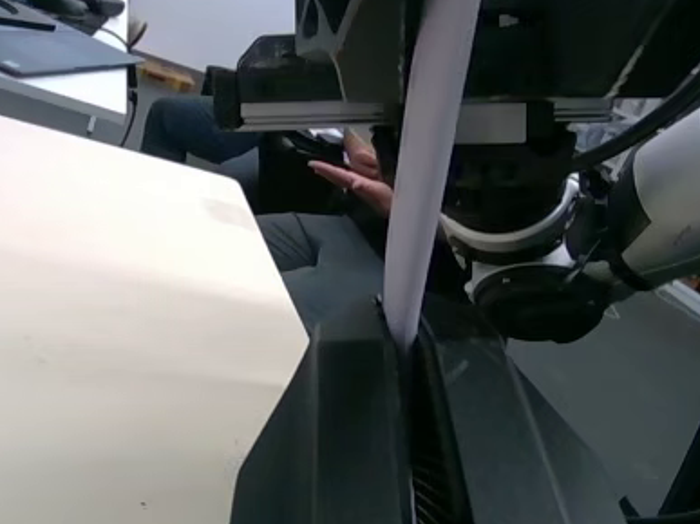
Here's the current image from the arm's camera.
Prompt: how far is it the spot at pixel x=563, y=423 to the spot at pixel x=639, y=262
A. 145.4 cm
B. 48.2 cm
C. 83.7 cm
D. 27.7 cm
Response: D. 27.7 cm

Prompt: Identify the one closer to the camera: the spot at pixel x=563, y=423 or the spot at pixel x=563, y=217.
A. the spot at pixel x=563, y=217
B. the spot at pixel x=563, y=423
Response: B. the spot at pixel x=563, y=423

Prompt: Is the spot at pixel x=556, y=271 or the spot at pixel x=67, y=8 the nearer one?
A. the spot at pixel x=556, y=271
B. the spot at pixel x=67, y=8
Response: A. the spot at pixel x=556, y=271

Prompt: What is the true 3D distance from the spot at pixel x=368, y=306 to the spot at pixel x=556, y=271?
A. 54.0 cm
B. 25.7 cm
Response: B. 25.7 cm

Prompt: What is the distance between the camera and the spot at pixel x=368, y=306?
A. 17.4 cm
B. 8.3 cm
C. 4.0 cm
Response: B. 8.3 cm

